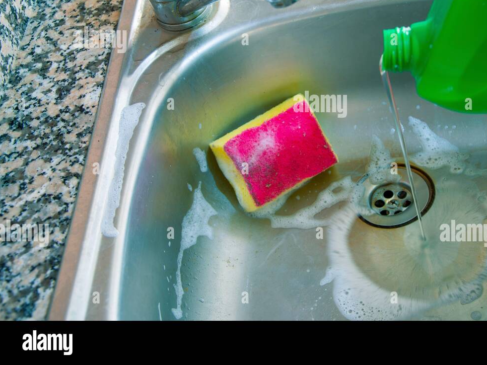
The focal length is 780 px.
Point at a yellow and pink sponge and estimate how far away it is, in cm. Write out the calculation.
Pixel: (274, 154)
Edges: (229, 181), (319, 125)
Span in the image = sqrt((319 - 229)^2 + (181 - 125)^2) = 106 px
True span: about 9.8 cm
Distance from the camera = focal length * true span / span in the image = 780 * 9.8 / 106 = 72.1 cm
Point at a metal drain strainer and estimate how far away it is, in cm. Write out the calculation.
Pixel: (397, 199)
Edges: (360, 218), (432, 182)
Span in the image = sqrt((432 - 360)^2 + (218 - 182)^2) = 80 px
True span: about 7.5 cm
Distance from the camera = focal length * true span / span in the image = 780 * 7.5 / 80 = 73.1 cm
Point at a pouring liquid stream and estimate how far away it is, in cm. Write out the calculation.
Pixel: (401, 141)
Edges: (381, 55), (425, 240)
Span in the image = sqrt((425 - 381)^2 + (240 - 55)^2) = 190 px
True span: about 16.1 cm
Distance from the camera = focal length * true span / span in the image = 780 * 16.1 / 190 = 66.1 cm
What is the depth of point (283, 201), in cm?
73.6
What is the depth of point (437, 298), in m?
0.665
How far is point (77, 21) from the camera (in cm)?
71.7
